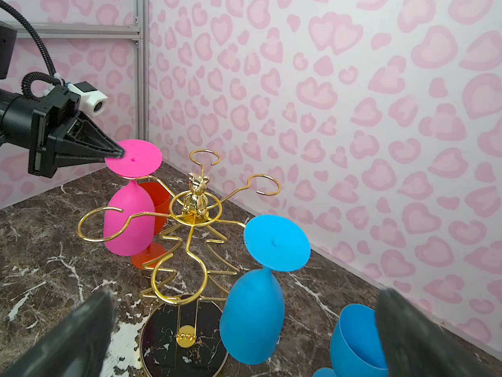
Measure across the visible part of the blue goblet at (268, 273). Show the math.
Actual size: about 18.6 cm
Edges: (244, 363), (284, 218)
Size in the image = sqrt((284 - 244)^2 + (363 - 218)^2) = 150 px
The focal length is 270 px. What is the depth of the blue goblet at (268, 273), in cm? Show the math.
Depth = focal length * actual size / size in the image = 270 * 18.6 / 150 = 33.5 cm
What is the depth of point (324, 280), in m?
0.650
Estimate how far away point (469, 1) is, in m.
0.468
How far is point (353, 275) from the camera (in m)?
0.677
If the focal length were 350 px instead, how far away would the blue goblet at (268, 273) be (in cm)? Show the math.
Depth = focal length * actual size / size in the image = 350 * 18.6 / 150 = 43.4 cm
